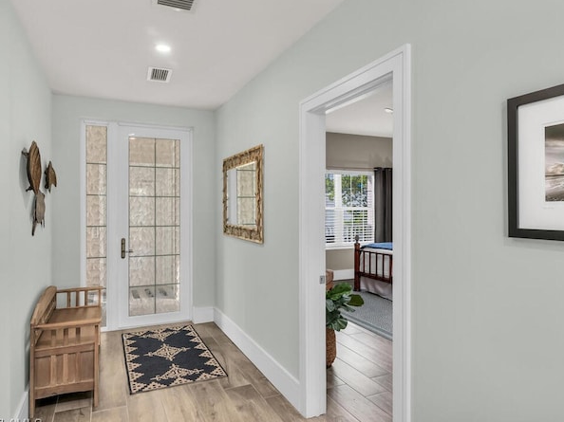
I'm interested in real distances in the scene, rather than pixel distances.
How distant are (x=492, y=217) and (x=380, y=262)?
15.8 ft

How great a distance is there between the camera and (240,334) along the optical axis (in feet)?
12.7

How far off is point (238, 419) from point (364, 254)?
4287 mm

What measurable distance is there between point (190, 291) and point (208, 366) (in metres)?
1.50

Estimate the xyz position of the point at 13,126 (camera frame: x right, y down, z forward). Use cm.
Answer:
(-153, -48, 229)

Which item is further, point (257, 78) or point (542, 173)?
point (257, 78)

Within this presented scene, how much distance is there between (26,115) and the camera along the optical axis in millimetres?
2684

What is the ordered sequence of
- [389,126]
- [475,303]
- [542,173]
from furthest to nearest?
[389,126], [475,303], [542,173]

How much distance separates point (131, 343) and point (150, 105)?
8.37 feet

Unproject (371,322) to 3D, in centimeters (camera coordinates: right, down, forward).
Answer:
(103, 129, 472)

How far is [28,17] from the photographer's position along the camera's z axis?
8.03 ft

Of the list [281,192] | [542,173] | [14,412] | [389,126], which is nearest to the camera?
[542,173]

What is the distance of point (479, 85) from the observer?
4.84 feet

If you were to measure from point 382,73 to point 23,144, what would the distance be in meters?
2.24

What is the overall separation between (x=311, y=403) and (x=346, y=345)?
4.62 ft

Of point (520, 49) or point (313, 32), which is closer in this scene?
point (520, 49)

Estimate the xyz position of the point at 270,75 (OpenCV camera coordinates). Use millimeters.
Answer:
(-97, -1093, 3264)

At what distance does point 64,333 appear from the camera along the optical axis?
111 inches

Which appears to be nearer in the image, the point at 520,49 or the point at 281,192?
the point at 520,49

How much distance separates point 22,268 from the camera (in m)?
2.54

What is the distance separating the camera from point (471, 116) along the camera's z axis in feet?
4.95

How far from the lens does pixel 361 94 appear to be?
2228mm

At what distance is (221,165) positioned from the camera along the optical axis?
4.56 m
